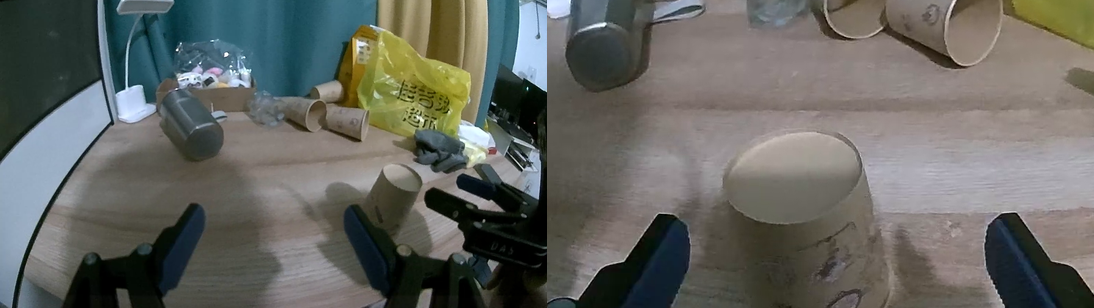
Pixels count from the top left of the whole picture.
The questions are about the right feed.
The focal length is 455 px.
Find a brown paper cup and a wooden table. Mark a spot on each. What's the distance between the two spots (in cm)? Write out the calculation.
Brown paper cup: pixel (814, 246), depth ~ 15.0 cm
Wooden table: pixel (992, 129), depth ~ 29.3 cm
Difference across the image ~ 11.5 cm
Depth difference = 29.3 - 15.0 = 14.3 cm
Distance = sqrt(difference across the image**2 + depth difference**2) = sqrt(11.5**2 + 14.3**2) = 18.4 cm
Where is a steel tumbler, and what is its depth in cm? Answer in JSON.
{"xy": [604, 32], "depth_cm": 34.8}
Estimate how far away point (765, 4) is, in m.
0.452
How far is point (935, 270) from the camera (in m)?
0.210
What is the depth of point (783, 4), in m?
0.457
